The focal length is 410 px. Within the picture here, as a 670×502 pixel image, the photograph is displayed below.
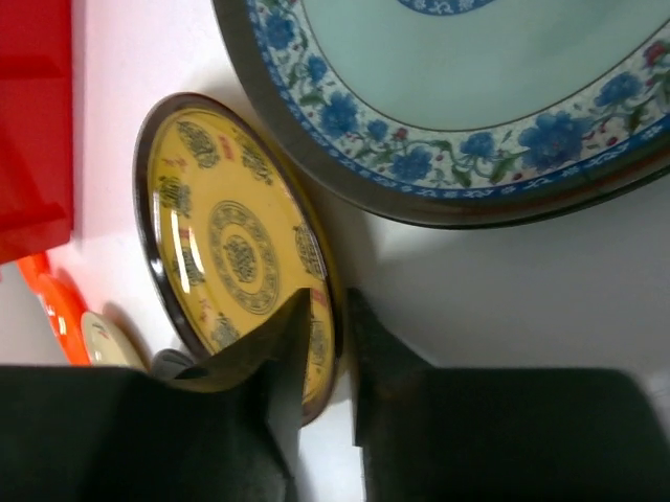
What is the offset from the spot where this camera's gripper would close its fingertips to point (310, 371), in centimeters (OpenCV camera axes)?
(-0.8, 3.3, 2.2)

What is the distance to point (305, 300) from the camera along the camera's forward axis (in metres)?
0.132

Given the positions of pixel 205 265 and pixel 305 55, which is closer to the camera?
pixel 305 55

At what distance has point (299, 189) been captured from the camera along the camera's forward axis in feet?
0.456

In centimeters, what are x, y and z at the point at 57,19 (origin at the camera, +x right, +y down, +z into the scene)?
(-17.1, -13.7, 24.3)

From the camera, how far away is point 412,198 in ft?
0.337

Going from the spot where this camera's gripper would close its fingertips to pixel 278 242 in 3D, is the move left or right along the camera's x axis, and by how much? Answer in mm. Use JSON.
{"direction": "left", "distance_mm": 20}

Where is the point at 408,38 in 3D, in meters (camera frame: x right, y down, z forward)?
(0.016, -0.053, 0.104)

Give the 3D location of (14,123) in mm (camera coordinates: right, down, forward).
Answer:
(-219, -82, 269)

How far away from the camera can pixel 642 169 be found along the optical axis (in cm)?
6.8

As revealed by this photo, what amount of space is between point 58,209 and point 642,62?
41.4 cm

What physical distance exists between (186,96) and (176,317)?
5.07 inches

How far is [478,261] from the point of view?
10.9 centimetres

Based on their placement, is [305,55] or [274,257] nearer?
[305,55]

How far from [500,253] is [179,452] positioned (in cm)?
8.7

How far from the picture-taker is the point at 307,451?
0.677 ft

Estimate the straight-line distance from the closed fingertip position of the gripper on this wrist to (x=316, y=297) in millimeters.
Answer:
10

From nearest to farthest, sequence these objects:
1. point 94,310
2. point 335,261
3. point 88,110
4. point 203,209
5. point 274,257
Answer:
point 335,261 < point 274,257 < point 203,209 < point 88,110 < point 94,310

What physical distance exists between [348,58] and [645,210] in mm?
83

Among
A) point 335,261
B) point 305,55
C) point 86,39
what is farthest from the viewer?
point 86,39

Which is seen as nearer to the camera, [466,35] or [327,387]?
[466,35]

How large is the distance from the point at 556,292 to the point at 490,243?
1.9 centimetres

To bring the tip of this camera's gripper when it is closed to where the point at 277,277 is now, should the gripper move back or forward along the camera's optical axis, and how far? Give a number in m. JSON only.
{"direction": "forward", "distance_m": 0.025}

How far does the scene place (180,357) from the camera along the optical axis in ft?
0.828

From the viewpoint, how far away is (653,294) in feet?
0.275

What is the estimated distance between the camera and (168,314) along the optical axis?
0.235 m

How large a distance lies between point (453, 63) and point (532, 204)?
0.041 m
